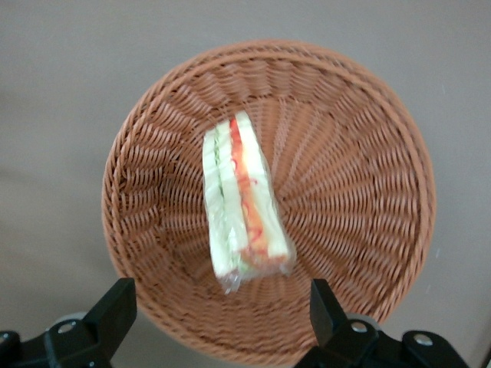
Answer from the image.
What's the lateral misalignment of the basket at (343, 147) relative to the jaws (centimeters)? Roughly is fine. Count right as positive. 11
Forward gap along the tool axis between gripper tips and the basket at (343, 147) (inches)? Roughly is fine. 6
